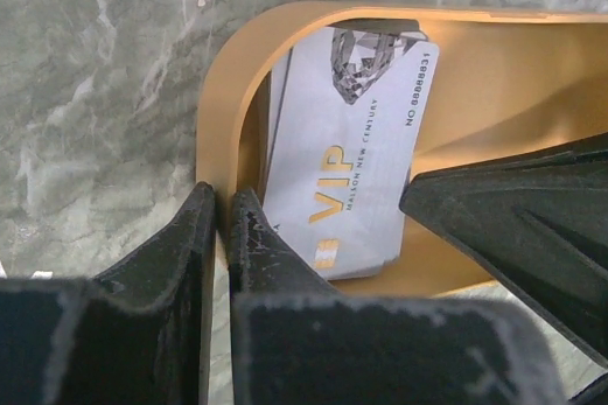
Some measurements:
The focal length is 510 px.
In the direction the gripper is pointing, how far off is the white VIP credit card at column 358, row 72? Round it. Around 3cm forward.
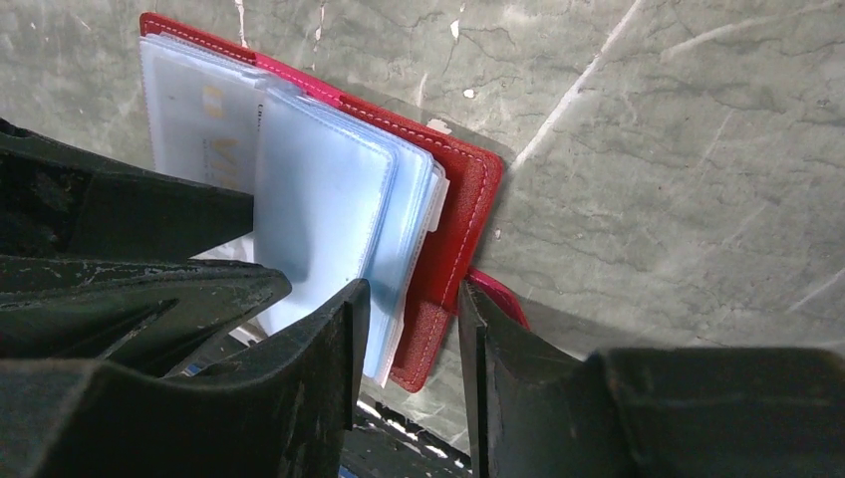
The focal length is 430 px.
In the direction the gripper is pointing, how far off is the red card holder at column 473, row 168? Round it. Around 2cm forward.
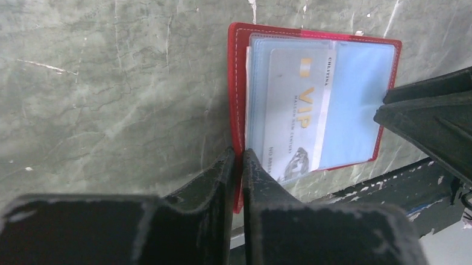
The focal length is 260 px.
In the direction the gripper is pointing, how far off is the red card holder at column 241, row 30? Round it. Around 5cm forward.
